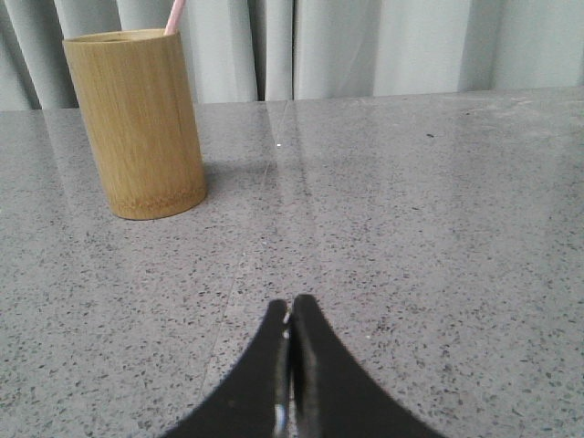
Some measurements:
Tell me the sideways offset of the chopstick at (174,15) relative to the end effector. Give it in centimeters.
Left 8.4 centimeters
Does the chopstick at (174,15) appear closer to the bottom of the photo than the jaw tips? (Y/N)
N
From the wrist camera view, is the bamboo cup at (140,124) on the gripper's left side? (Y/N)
Y
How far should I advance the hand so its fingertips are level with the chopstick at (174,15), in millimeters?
242 millimeters
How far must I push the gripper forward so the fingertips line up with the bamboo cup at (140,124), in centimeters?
20.9 centimeters
